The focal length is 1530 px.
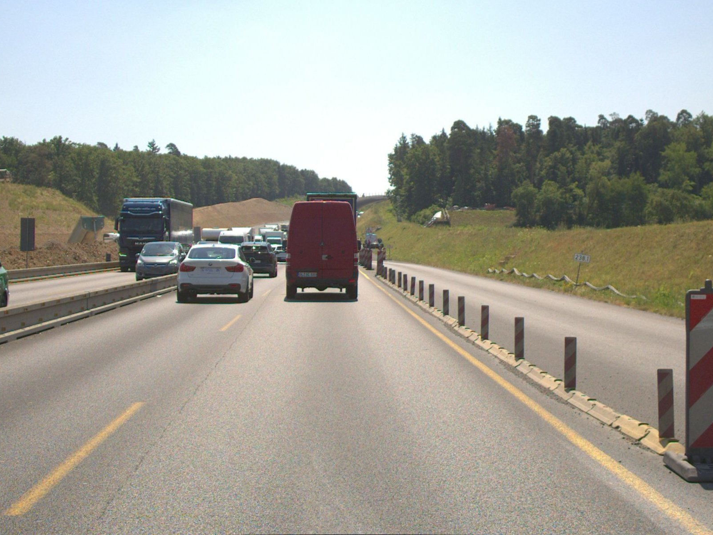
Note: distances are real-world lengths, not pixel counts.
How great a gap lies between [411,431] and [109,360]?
8213 millimetres

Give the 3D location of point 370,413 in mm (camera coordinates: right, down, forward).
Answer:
(130, 1300, 13662)

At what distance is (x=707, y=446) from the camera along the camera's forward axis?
33.0 feet

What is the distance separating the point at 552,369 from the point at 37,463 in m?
9.38

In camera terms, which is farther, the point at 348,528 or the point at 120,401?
the point at 120,401

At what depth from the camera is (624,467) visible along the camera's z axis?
1061cm

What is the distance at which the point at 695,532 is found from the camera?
8.20 meters

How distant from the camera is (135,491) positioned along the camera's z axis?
9.41m

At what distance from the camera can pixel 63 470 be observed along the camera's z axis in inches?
402

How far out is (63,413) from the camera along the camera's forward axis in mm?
13663

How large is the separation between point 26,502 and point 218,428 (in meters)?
3.76

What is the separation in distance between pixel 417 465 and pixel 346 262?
96.9ft

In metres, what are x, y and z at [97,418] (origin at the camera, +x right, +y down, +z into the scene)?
(-2.24, 1.30, 13.19)

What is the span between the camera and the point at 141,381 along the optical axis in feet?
54.9

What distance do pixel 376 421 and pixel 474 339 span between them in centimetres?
1158

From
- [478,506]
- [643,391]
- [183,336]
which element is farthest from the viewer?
[183,336]

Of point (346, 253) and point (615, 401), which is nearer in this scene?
point (615, 401)

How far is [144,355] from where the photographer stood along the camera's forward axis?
67.5 feet

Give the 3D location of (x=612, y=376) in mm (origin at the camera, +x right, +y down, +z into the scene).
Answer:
(3001, 1262, 17939)

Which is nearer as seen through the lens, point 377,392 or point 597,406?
point 597,406

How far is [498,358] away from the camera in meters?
20.2

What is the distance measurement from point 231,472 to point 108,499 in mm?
1235

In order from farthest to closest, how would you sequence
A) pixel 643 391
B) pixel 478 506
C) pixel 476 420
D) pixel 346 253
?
pixel 346 253 > pixel 643 391 > pixel 476 420 > pixel 478 506
